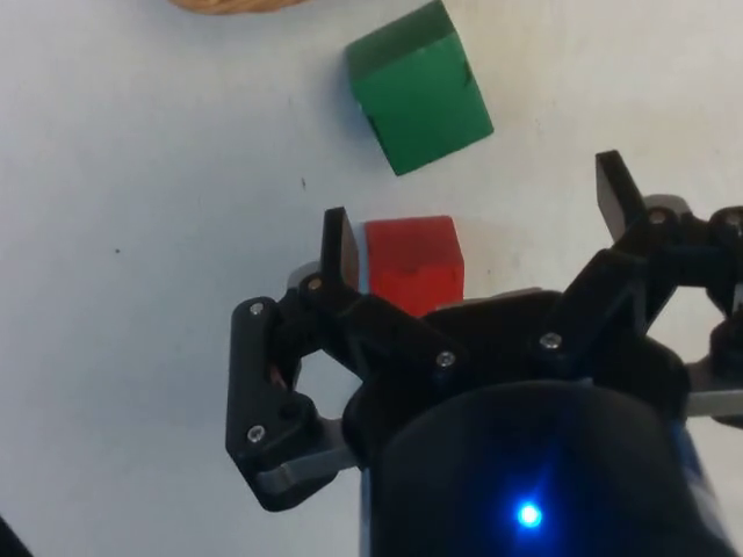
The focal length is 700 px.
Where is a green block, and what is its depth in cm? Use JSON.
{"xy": [418, 86], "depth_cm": 29.7}
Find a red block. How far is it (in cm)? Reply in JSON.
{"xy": [415, 263], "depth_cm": 35.9}
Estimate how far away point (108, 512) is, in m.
0.545
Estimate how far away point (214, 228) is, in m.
0.393
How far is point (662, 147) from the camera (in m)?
0.377
